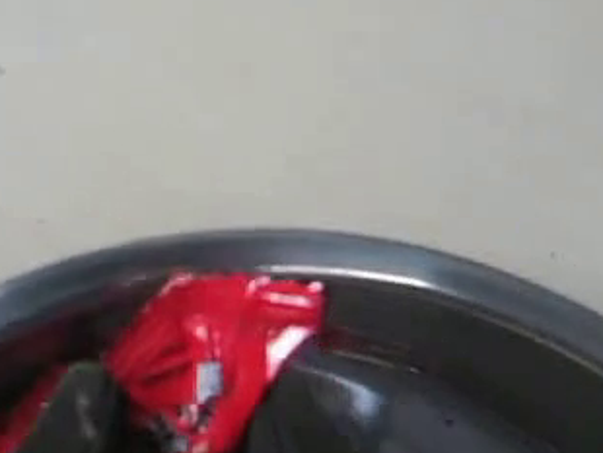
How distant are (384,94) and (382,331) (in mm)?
53

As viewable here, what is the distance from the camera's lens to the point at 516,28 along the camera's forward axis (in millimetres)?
208

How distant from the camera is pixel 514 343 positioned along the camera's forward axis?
17.2 cm

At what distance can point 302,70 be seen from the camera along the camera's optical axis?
0.201 metres

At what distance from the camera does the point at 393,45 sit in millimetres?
204

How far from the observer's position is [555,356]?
17.2 centimetres

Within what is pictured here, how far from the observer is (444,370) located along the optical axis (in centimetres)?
18.7

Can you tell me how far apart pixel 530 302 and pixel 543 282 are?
0.147 feet

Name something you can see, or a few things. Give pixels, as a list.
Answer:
- single red candy (209,335)

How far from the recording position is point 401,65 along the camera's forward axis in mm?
204

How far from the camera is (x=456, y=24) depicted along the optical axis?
0.206 m

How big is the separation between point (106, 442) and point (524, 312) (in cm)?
9.1

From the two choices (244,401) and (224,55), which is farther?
(224,55)

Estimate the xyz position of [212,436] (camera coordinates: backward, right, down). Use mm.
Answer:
(-109, -10, 24)

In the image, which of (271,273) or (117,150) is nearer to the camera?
(271,273)

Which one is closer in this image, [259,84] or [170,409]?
[170,409]

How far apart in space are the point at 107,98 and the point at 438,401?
9.0 cm

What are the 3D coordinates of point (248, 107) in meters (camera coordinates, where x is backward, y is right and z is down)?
(-0.200, -0.011, -0.025)
